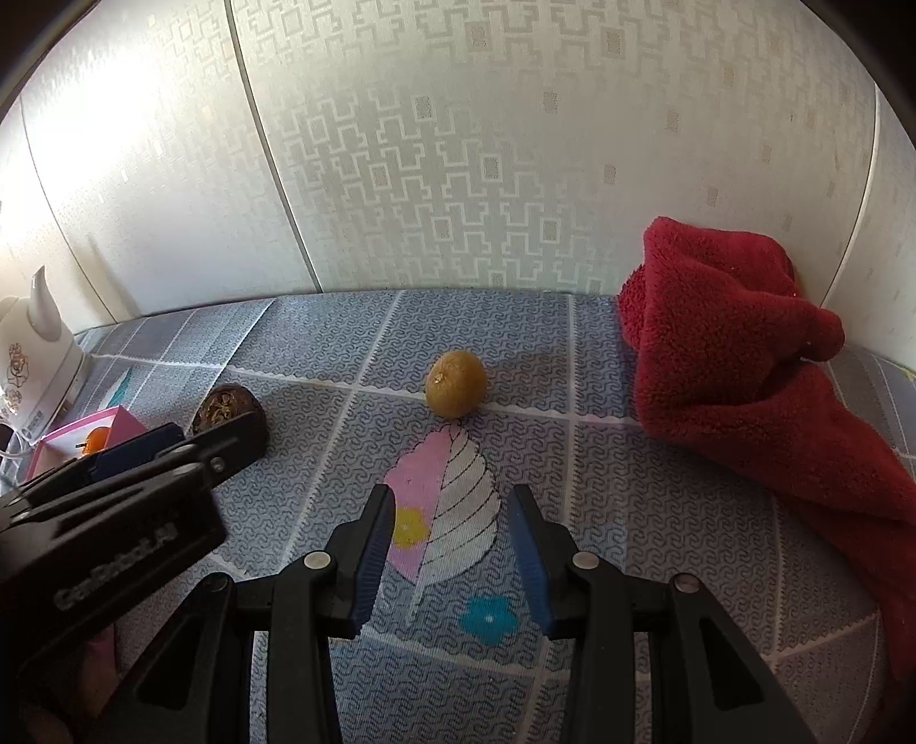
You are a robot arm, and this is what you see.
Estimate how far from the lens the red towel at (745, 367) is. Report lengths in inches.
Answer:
3.5 in
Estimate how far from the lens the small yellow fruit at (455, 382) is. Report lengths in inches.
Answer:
5.5 in
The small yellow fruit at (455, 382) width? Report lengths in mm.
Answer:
25 mm
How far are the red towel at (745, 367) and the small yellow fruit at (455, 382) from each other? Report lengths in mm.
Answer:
111 mm
